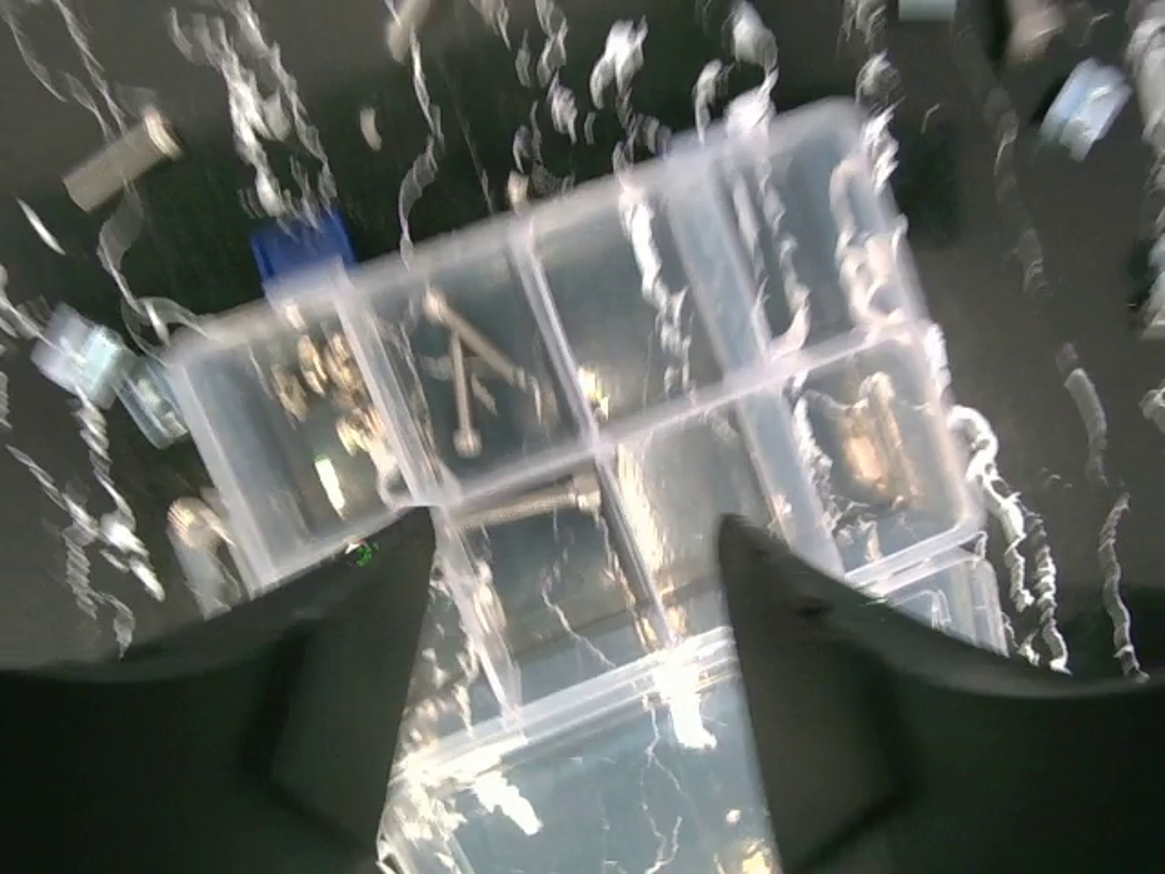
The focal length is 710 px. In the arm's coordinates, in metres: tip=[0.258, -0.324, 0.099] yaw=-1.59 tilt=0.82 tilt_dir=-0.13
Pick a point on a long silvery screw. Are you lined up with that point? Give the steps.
Long silvery screw: pixel (1029, 28)
Spot straight below the gripper: (546, 489)
Offset right in the image ≈ 0.158 m
Offset up in the image ≈ 0.156 m
Image right, in the arm's axes = (cos(yaw), sin(yaw)) = (cos(-1.59), sin(-1.59)) = (-0.019, -1.000)
Image up, in the arm's axes = (-sin(yaw), cos(yaw)) = (1.000, -0.019)
Move = offset right × image right + offset up × image up = 0.158 × (-0.019, -1.000) + 0.156 × (1.000, -0.019) = (0.153, -0.161) m
Target = tip + move = (0.258, -0.324) + (0.153, -0.161) = (0.411, -0.485) m
Distance to move = √(0.153² + (-0.161)²) = 0.222 m
Lined up (within 0.02 m)? 0.222 ≥ 0.02, so no
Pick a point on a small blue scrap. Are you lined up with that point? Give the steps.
Small blue scrap: pixel (288, 246)
Spot straight below the gripper: (546, 489)
Offset right in the image ≈ -0.074 m
Offset up in the image ≈ 0.072 m
Image right, in the arm's axes = (cos(yaw), sin(yaw)) = (cos(-1.59), sin(-1.59)) = (-0.019, -1.000)
Image up, in the arm's axes = (-sin(yaw), cos(yaw)) = (1.000, -0.019)
Move = offset right × image right + offset up × image up = -0.074 × (-0.019, -1.000) + 0.072 × (1.000, -0.019) = (0.073, 0.073) m
Target = tip + move = (0.258, -0.324) + (0.073, 0.073) = (0.331, -0.251) m
Distance to move = √(0.073² + 0.073²) = 0.103 m
Lined up (within 0.02 m)? 0.103 ≥ 0.02, so no
